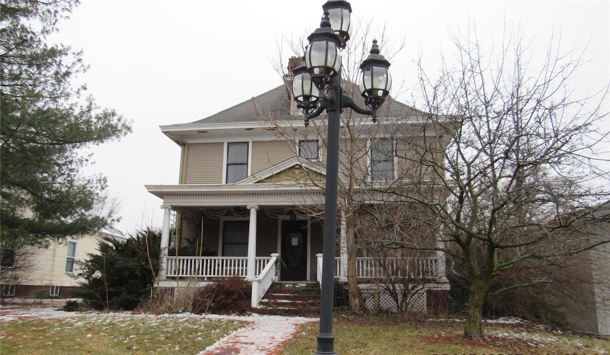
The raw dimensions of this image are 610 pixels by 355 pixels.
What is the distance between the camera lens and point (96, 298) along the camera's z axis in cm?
1206

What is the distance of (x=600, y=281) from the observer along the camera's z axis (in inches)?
405

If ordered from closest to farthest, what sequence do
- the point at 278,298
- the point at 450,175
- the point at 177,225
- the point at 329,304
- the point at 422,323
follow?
1. the point at 329,304
2. the point at 450,175
3. the point at 422,323
4. the point at 278,298
5. the point at 177,225

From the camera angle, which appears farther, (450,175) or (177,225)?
(177,225)

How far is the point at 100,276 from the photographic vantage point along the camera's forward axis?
1238 cm

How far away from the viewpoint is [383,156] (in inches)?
524

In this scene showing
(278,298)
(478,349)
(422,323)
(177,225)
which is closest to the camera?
(478,349)

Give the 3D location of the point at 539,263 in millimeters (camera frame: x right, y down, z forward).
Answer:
(5749, 2119, 10602)

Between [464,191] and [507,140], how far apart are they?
54.3 inches

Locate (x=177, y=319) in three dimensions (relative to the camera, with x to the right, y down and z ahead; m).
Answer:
(-2.87, 3.21, 9.74)

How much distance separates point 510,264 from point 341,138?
6011mm

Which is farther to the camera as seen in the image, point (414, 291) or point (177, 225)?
point (177, 225)

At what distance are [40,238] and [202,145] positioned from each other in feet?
21.5

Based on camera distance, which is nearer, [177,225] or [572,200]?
[572,200]

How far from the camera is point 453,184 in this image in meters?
9.25

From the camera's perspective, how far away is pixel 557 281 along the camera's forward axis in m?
10.8

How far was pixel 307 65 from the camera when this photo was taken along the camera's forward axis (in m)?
4.48

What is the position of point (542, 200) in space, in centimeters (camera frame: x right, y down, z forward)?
(369, 35, 671)

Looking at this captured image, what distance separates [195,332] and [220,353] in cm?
173

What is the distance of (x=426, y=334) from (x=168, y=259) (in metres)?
8.05

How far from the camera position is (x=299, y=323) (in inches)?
378

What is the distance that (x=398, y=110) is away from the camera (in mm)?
14852

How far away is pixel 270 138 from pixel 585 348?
1099 centimetres
